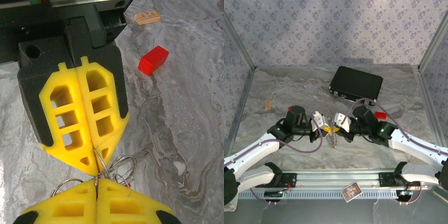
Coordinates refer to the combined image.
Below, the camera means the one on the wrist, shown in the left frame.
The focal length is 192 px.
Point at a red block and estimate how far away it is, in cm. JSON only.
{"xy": [153, 59], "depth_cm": 37.6}
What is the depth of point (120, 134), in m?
0.108
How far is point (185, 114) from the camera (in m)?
0.349
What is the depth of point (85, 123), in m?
0.098
